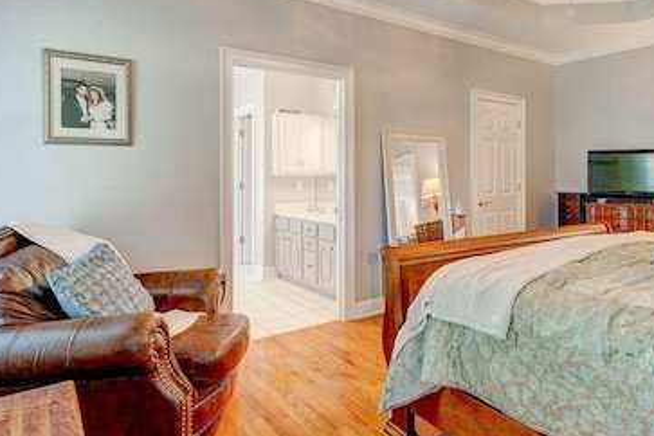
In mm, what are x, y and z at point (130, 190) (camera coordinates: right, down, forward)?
(-1167, -196, 3108)

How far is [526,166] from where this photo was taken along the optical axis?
16.7 feet

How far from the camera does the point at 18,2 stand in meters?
2.69

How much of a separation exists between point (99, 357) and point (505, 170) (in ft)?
13.7

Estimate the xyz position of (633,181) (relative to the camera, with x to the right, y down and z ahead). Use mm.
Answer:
(3163, -378, 4528)

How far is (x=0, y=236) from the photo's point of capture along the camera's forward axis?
96.0 inches

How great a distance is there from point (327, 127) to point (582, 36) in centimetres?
296

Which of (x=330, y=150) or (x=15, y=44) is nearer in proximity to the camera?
(x=15, y=44)

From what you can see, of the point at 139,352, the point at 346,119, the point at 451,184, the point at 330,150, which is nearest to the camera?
the point at 139,352

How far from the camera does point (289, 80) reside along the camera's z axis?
552 cm

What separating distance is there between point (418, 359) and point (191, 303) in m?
1.37

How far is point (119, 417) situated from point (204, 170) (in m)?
1.65

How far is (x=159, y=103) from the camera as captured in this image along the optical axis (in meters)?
3.13

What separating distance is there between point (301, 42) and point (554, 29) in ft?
8.44

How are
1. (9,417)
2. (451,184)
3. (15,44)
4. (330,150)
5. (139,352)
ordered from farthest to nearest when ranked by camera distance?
1. (330,150)
2. (451,184)
3. (15,44)
4. (139,352)
5. (9,417)

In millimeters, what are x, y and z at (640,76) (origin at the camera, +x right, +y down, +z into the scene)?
(3283, -1472, 4458)

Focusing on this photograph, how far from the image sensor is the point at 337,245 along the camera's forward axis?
405cm

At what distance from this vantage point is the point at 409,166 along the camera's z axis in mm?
4205

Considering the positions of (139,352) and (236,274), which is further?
(236,274)

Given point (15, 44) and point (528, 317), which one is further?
point (15, 44)

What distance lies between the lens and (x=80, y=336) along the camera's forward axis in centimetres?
200

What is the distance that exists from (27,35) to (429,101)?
9.82 ft

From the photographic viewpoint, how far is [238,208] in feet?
19.9
